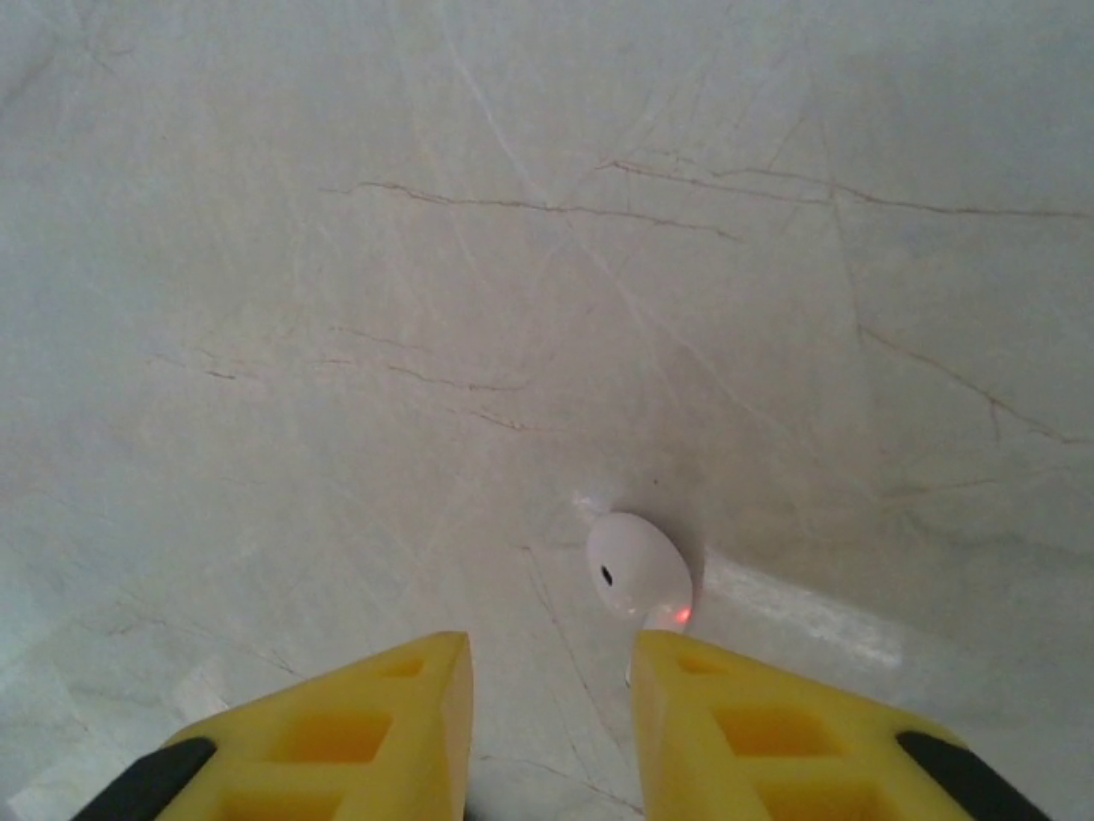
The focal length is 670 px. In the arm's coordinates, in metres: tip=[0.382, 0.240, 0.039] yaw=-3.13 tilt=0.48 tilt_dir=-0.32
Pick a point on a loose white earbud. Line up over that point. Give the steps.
Loose white earbud: pixel (636, 572)
Going straight down, the gripper lands at: (609, 584)
Gap right in the picture ≈ 0.005 m
Gap up in the picture ≈ 0.004 m
Picture right, in the arm's axes = (cos(yaw), sin(yaw)) = (cos(-3.13), sin(-3.13)) = (-1.000, -0.012)
Picture up, in the arm's axes = (-sin(yaw), cos(yaw)) = (0.012, -1.000)
Move = gap right × picture right + gap up × picture up = 0.005 × (-1.000, -0.012) + 0.004 × (0.012, -1.000) = (-0.005, -0.004) m
Goal = tip + move = (0.382, 0.240) + (-0.005, -0.004) = (0.377, 0.236) m
Distance to move = √((-0.005)² + (-0.004)²) = 0.006 m
Lined up before moving (within 0.02 m)? 0.006 < 0.02, so yes
